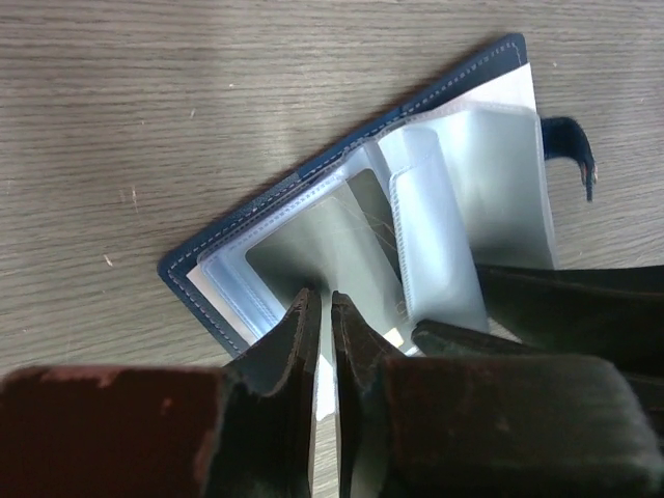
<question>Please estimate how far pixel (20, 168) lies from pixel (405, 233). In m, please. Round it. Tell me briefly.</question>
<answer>About 0.12 m.</answer>
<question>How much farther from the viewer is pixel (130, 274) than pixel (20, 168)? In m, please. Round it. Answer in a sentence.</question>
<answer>Pixel (130, 274) is 0.02 m farther back.</answer>
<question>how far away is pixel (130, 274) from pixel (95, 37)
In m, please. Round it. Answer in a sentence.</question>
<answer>That's roughly 0.07 m.</answer>
